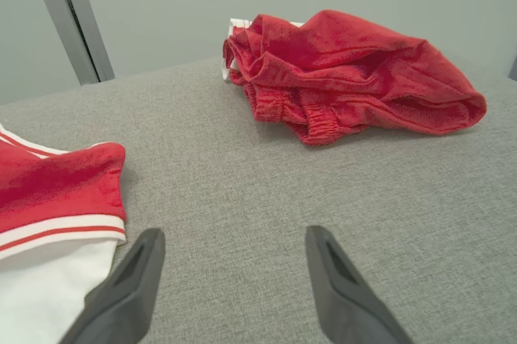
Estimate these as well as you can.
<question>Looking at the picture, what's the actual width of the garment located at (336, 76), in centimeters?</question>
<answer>It measures about 7.4 centimeters.</answer>
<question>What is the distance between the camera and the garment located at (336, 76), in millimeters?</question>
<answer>About 228 millimeters.</answer>
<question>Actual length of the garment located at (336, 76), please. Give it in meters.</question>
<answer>Probably 0.159 meters.</answer>
